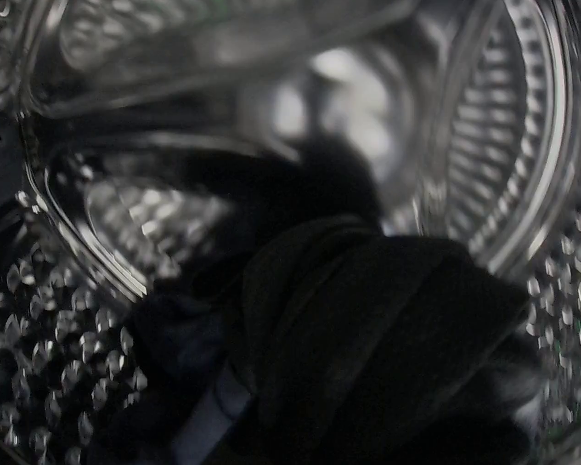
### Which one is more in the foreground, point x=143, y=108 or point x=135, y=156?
For point x=143, y=108 versus point x=135, y=156, closer to the camera is point x=143, y=108.

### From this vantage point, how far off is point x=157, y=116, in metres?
The estimated depth of point x=157, y=116 from the camera is 0.131 m.

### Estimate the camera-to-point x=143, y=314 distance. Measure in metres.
Point x=143, y=314 has a depth from the camera of 0.200 m.

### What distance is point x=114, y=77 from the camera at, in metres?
In this image, the depth of point x=114, y=77 is roughly 0.120 m.

